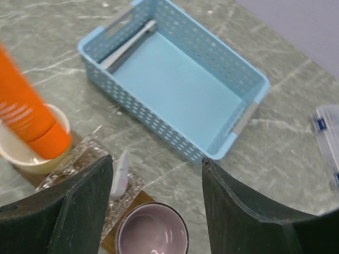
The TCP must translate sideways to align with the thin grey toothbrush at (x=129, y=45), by 7 cm left.
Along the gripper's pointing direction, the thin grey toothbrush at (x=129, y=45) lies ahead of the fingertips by 38 cm.
